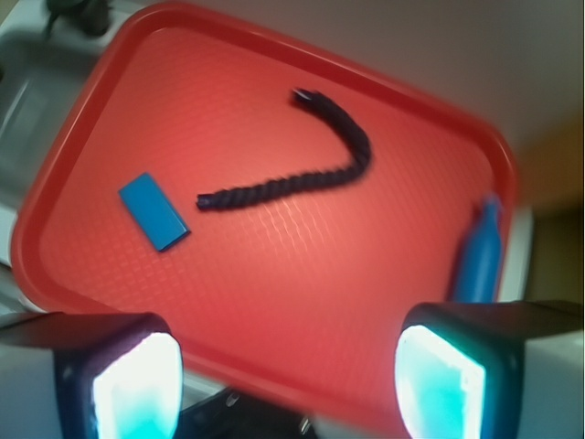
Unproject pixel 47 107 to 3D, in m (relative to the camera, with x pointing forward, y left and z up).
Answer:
(0.271, 0.222, 0.112)

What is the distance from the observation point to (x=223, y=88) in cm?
29.1

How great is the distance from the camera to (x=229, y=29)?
0.289 metres

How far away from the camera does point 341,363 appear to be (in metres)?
0.264

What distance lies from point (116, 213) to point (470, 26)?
358mm

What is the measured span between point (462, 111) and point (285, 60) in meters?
0.193

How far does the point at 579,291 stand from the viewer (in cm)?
24.9

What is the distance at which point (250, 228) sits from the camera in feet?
0.896

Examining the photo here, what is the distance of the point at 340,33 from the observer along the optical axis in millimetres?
288

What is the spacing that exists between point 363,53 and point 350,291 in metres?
0.236

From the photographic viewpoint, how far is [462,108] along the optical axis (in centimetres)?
30.9

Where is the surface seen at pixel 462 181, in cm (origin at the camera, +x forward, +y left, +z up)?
(30.6, -19.3, 4.4)

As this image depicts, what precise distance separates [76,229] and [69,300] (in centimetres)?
6.1

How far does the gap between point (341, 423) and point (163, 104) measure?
33.1cm

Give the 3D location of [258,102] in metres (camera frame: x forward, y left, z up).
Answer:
(0.293, 0.019, 0.118)

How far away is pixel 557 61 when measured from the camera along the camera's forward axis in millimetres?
244

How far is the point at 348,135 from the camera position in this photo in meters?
0.291

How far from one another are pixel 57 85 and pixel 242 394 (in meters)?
0.334
